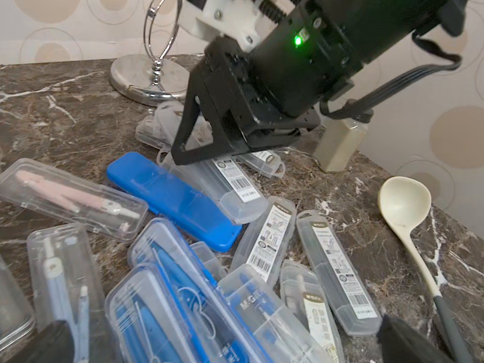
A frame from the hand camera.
The separation between the fingertips and the white barcode label at pixel (364, 311) measures 25 cm.
Reaching the grey handle at pixel (455, 341) means the fingers travel 23 cm to the right, 20 cm down and 13 cm forward.
